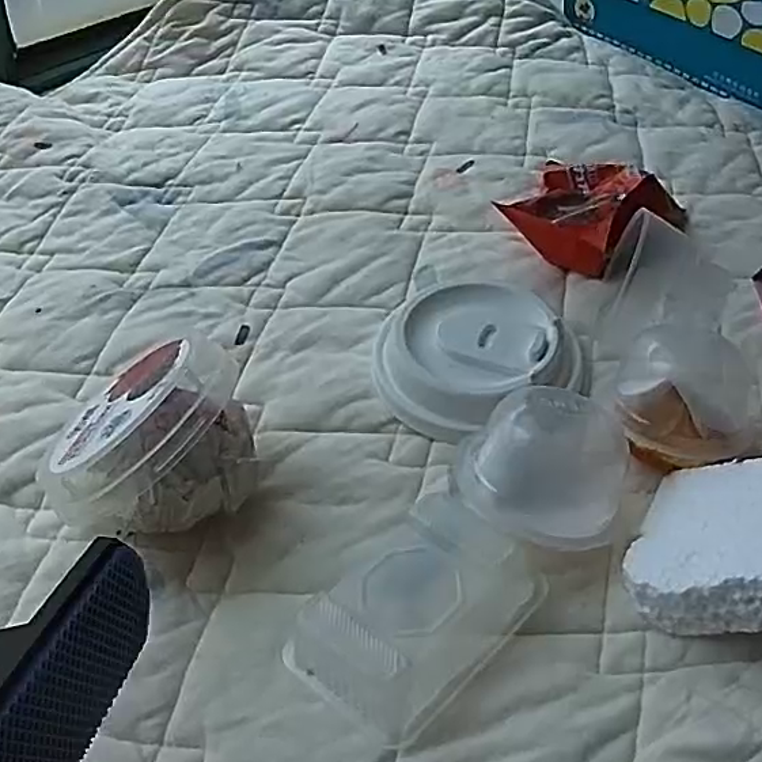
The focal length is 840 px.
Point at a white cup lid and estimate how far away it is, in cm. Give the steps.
Position in the image: (469, 345)
Endpoints: (382, 399), (546, 304)
Apparent span = sqrt((546 - 382)**2 + (399 - 304)**2) = 190 px
Actual span ~ 8.6 cm
Distance = focal length * actual span / apparent span = 840 * 8.6 / 190 = 38.0 cm
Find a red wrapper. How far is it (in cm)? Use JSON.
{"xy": [591, 216], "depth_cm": 42.8}
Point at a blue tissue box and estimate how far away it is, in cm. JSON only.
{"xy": [720, 6], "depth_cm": 54.5}
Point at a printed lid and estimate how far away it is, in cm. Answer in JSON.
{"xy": [156, 440], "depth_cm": 26.6}
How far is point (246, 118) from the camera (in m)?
0.550
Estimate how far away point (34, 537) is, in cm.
29.7
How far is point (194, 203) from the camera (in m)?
0.474
